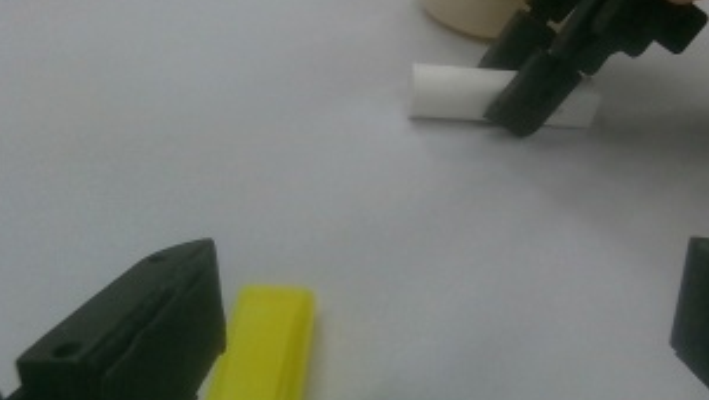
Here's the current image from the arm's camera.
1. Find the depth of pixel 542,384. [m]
0.146 metres.
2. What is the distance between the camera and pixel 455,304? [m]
0.168 metres.
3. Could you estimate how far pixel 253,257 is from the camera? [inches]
7.2 inches.
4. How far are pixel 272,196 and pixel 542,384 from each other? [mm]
121 millimetres.
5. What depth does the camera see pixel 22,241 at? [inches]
7.4 inches.
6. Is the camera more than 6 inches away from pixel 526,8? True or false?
True.
